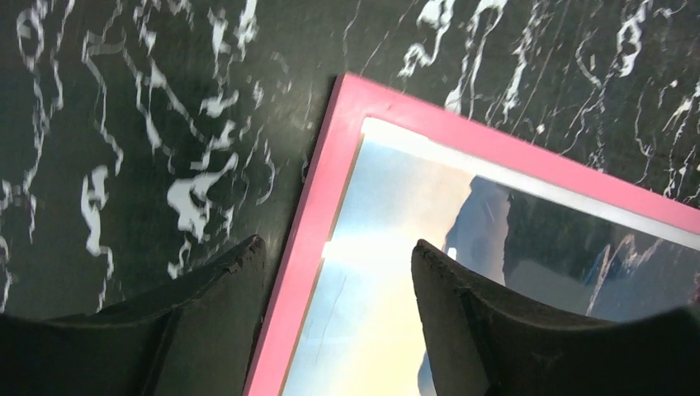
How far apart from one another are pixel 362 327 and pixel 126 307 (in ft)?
0.712

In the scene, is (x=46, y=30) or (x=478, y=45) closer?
(x=46, y=30)

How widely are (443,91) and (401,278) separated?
0.138m

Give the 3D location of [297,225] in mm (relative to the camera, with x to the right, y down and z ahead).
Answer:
(-30, 16, 234)

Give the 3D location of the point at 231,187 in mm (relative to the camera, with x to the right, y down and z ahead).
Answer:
(-71, -9, 225)

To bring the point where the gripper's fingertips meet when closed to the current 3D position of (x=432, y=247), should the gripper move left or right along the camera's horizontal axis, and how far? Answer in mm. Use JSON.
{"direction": "right", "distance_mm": 34}

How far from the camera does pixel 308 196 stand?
0.231 metres

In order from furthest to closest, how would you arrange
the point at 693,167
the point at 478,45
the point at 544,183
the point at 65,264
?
the point at 693,167, the point at 544,183, the point at 478,45, the point at 65,264

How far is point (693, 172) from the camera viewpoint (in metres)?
0.329

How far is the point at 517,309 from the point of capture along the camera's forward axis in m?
0.074

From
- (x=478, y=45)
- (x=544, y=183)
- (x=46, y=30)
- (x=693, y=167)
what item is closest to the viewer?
(x=46, y=30)

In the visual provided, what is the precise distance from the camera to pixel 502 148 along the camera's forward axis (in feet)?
0.863

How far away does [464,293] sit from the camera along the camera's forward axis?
0.286 ft

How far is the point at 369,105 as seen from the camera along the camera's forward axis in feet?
0.752

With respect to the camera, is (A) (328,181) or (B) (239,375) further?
(A) (328,181)

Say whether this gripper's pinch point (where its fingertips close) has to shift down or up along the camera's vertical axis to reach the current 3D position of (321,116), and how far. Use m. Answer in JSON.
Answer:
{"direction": "up", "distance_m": 0.072}

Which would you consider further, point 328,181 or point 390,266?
point 390,266

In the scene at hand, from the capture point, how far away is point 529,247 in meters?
0.295

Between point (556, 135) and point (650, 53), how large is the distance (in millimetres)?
105

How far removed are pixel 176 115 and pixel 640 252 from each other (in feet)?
1.347

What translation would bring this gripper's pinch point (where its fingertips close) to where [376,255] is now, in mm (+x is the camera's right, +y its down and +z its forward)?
(26, 21, 109)

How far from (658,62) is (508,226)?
0.605 ft

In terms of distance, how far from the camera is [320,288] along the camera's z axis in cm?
25.3

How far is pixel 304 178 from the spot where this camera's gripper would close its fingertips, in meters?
0.095

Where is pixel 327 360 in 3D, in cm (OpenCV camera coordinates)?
(-1.2, 12.1, 27.0)

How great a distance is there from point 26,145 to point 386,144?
0.207 metres

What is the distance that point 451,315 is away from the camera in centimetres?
9.5
